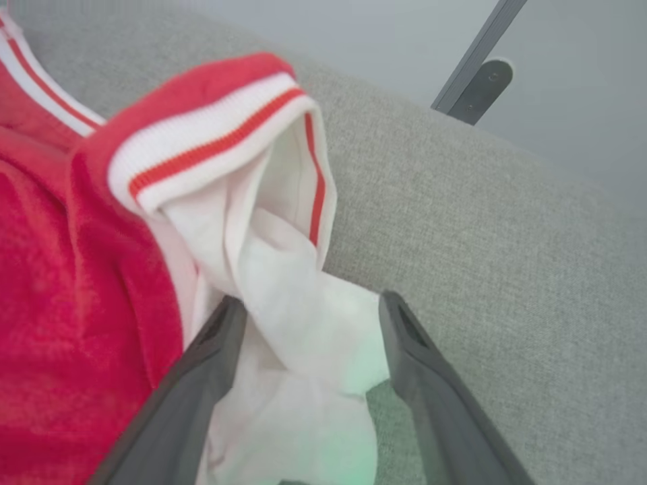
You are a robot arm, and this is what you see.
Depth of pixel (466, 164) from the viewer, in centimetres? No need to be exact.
~22cm.
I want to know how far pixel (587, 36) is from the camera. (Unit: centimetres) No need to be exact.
~35cm.
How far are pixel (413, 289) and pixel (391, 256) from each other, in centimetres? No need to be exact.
~2cm.
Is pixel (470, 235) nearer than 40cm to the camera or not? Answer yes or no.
Yes.
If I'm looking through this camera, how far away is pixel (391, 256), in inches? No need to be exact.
~7in.
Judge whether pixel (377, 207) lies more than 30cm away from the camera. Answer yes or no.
No.
